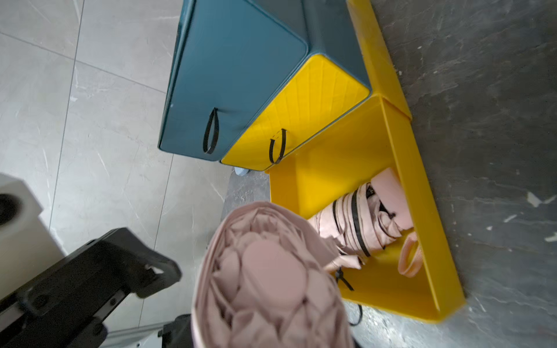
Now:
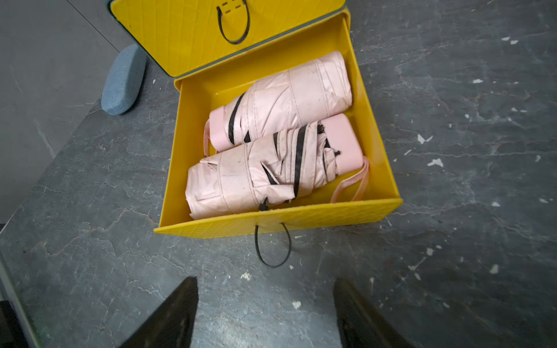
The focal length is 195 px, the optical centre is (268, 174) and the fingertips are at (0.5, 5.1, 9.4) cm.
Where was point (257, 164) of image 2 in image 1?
[326, 238]
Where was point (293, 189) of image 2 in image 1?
[358, 257]
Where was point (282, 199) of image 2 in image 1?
[351, 265]
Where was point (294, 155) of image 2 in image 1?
[352, 225]
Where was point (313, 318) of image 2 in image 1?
out of view
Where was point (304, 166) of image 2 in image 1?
[364, 234]
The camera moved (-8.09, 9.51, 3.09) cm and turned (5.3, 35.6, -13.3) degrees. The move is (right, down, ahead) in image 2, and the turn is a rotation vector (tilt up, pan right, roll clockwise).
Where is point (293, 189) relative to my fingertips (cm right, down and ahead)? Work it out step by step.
Match in image 1: (358, 257)
Lens distortion: small
With the camera's turn undone = (358, 257) rotated by (-5.3, -35.6, 13.3) degrees = (209, 279)
Shift in y = 279 - 189 = 90 px
Pixels from centre = 279 - 174 = 105 px
Depth = (focal length * move down - pixels from centre * move ahead) / shift = (195 * 9.51 - 105 * 3.09) / 90 = (1854.45 - 324.45) / 90 = 1530 / 90 = 17.0 cm
Right of the camera = (x - centre x) * depth / focal length = (293 - 268) * 17.0 / 195 = 2.2 cm
Down from the camera = (y - centre y) * depth / focal length = (189 - 174) * 17.0 / 195 = 1.3 cm
From the fingertips = (right, down, depth) - fingertips = (2.2, 1.3, 17.0) - (0.5, 5.1, 9.4) = (1.7, -3.8, 7.6) cm
Would closing now pinch that exact spot? no
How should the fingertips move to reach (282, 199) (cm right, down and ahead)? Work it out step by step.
Match in image 1: (351, 265)
Lens distortion: small
With the camera's turn undone = (351, 265) rotated by (-5.3, -35.6, 13.3) degrees = (201, 288)
Shift in y = 288 - 199 = 89 px
Pixels from centre = 288 - 174 = 114 px
Depth = (focal length * move down - pixels from centre * move ahead) / shift = (195 * 9.51 - 114 * 3.09) / 89 = (1854.45 - 352.26) / 89 = 1502.19 / 89 = 16.9 cm
Right of the camera ≈ 1.2 cm
Down from the camera ≈ 2.0 cm
From the fingertips = (right, down, depth) - fingertips = (1.2, 2.0, 16.9) - (0.5, 5.1, 9.4) = (0.7, -3.1, 7.5) cm
Would closing now pinch that exact spot? no
